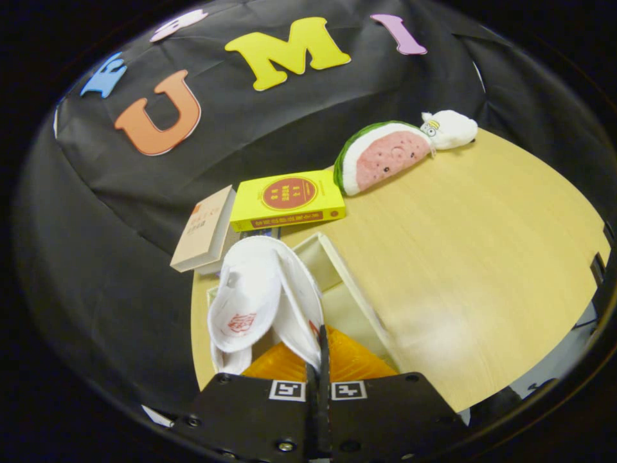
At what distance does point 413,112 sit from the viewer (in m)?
0.616

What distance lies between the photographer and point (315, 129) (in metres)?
0.618

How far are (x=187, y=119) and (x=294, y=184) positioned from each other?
0.463 metres

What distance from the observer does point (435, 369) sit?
0.634 ft

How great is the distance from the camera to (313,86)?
507 mm

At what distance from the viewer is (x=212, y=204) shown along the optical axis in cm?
56.5

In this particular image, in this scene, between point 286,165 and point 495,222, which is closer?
point 495,222

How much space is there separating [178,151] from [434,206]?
79.1cm

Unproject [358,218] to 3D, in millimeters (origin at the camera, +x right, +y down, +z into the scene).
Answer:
(115, -34, 471)

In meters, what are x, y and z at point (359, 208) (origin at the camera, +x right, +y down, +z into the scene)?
(0.124, -0.066, 0.491)

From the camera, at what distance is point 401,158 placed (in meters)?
0.440

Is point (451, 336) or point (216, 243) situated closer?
point (451, 336)

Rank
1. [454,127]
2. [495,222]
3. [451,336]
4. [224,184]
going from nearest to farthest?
1. [451,336]
2. [495,222]
3. [454,127]
4. [224,184]

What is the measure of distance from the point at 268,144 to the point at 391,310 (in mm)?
643

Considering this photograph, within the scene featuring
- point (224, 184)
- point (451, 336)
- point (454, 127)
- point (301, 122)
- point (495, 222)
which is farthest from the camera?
point (224, 184)

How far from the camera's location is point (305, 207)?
460 millimetres

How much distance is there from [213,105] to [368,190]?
0.578 metres

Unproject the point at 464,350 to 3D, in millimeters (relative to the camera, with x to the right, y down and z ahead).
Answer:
(232, 208, 190)

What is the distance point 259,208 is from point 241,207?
0.047 meters

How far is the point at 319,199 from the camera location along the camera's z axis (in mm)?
475

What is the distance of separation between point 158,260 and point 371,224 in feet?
2.842

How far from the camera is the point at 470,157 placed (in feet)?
1.450

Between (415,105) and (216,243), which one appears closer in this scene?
(216,243)
